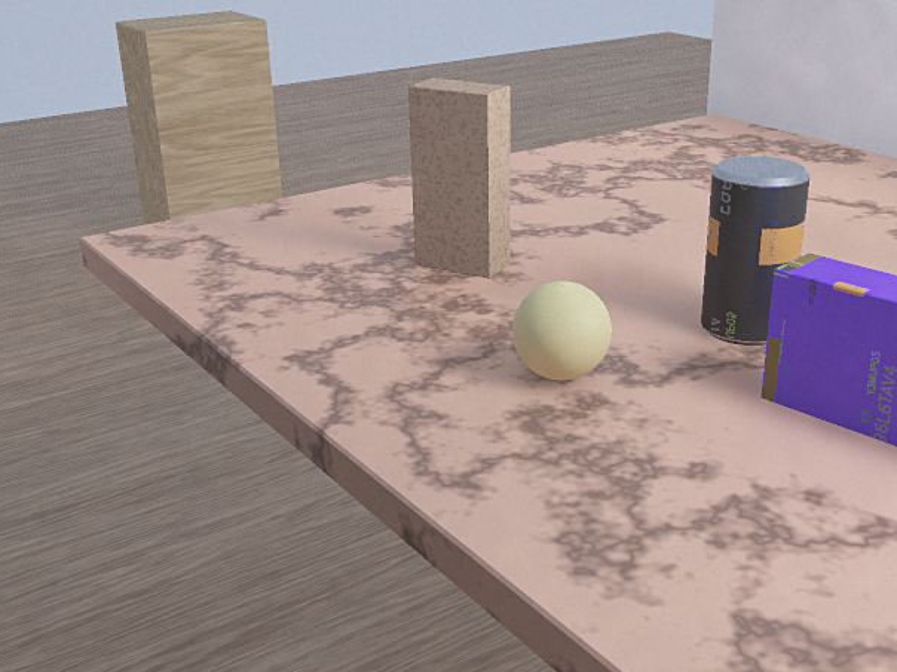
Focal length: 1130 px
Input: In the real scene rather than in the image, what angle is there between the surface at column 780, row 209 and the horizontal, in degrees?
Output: 90
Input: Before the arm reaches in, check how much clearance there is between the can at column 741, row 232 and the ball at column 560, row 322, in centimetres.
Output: 9.3
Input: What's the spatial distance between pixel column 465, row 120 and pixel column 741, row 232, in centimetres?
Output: 24.4
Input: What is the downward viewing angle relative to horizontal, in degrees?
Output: 24
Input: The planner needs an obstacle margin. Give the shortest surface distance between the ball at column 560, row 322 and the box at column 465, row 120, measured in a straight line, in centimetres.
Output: 15.8
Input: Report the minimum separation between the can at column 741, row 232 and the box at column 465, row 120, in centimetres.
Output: 18.5
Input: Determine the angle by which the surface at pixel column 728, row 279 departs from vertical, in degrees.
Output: 0
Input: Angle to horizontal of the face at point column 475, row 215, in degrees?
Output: 90
